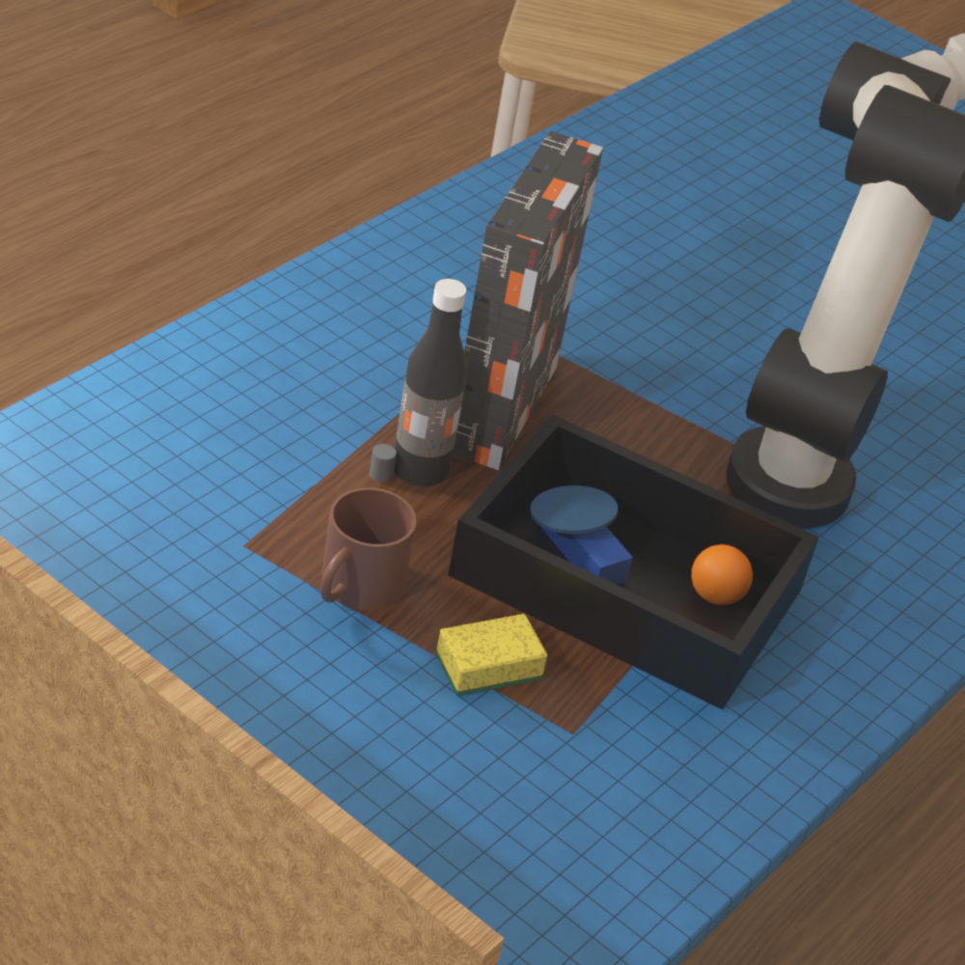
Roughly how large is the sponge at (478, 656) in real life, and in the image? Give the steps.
Real size ≈ 9.5 cm
Edges: (441, 664), (541, 644)
Apparent size = sqrt((541 - 441)^2 + (664 - 644)^2) = 102 px
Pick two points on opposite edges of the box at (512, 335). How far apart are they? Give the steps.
Real size ≈ 34.9 cm
Edges: (485, 465), (556, 132)
Apparent size = sqrt((556 - 485)^2 + (465 - 132)^2) = 340 px
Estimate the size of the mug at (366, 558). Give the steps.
Real size ≈ 11.8 cm
Edges: (360, 609), (376, 488)
Apparent size = sqrt((376 - 360)^2 + (609 - 488)^2) = 122 px
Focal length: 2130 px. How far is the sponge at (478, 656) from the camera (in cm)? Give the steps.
Distance = focal length * real size / apparent size = 2130 * 9.5 / 102 = 198.4 cm
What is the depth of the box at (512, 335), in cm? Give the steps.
Distance = focal length * real size / apparent size = 2130 * 34.9 / 340 = 218.6 cm
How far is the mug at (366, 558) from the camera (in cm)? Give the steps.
Distance = focal length * real size / apparent size = 2130 * 11.8 / 122 = 206.0 cm
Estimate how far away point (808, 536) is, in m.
2.10
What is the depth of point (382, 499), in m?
2.05
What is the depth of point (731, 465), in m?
2.23
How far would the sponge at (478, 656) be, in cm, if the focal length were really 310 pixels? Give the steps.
Distance = focal length * real size / apparent size = 310 * 9.5 / 102 = 28.9 cm
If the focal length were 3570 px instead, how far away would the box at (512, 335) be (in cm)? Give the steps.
Distance = focal length * real size / apparent size = 3570 * 34.9 / 340 = 366.4 cm
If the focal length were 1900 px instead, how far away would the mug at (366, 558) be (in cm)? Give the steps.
Distance = focal length * real size / apparent size = 1900 * 11.8 / 122 = 183.8 cm
